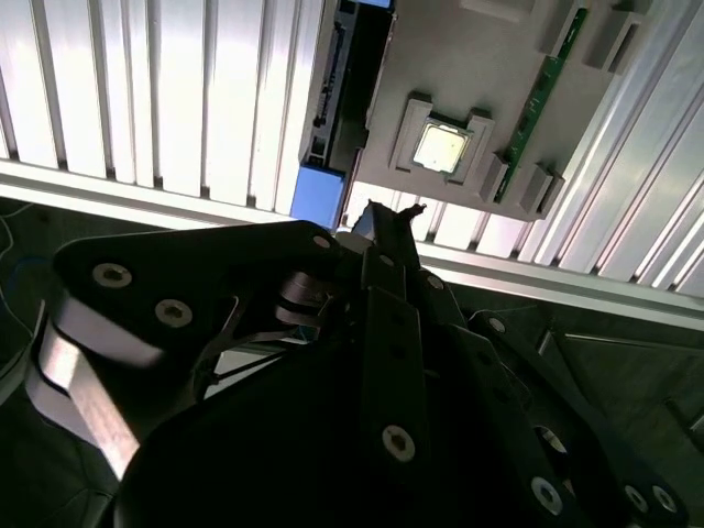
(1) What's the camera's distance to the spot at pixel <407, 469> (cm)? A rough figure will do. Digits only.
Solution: 6
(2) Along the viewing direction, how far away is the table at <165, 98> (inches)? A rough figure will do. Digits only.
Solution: 13
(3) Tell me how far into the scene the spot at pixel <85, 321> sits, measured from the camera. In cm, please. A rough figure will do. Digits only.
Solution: 7
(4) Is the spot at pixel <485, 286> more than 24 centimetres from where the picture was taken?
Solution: Yes
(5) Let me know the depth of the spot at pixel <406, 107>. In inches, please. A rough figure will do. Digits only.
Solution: 12
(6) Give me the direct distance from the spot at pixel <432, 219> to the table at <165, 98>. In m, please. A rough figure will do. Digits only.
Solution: 0.23
